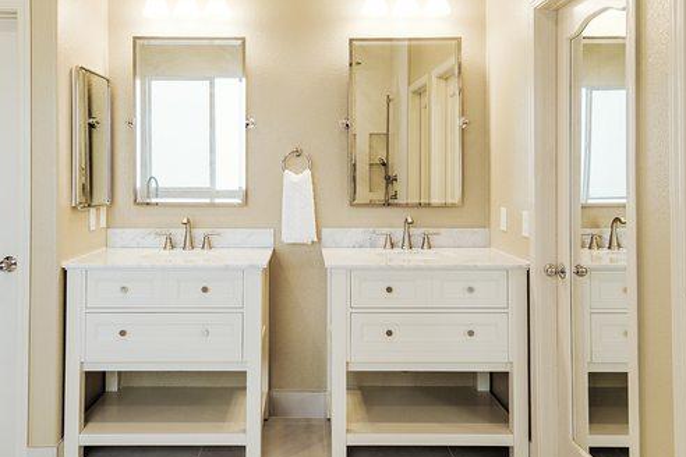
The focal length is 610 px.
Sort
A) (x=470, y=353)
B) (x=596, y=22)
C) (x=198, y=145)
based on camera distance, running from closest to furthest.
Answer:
(x=596, y=22)
(x=470, y=353)
(x=198, y=145)

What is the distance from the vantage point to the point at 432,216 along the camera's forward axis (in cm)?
338

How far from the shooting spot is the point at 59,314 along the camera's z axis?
8.53ft

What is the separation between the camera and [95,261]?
2.73 m

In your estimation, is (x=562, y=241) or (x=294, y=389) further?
(x=294, y=389)

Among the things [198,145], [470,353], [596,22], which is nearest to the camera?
[596,22]

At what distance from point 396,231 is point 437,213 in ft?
0.80

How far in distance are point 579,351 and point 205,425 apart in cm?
162

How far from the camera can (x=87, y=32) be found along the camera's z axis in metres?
2.93

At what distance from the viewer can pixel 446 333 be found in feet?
8.84

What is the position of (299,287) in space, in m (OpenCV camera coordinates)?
(-0.24, 0.32, 3.34)

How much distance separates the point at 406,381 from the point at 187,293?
1.37 m

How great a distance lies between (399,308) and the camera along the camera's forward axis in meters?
2.69

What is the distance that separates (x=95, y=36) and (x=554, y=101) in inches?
88.3

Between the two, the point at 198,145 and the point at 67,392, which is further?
the point at 198,145

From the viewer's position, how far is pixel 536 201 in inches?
104

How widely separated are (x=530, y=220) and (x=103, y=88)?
2.20m

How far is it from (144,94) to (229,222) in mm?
827

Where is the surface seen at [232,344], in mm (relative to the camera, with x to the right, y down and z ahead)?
(-479, 502, 2648)

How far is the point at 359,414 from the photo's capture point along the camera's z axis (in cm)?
294

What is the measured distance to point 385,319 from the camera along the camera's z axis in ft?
8.81

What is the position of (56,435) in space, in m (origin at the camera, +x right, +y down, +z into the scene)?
(-1.23, 0.89, 2.61)

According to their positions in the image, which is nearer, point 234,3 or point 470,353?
point 470,353
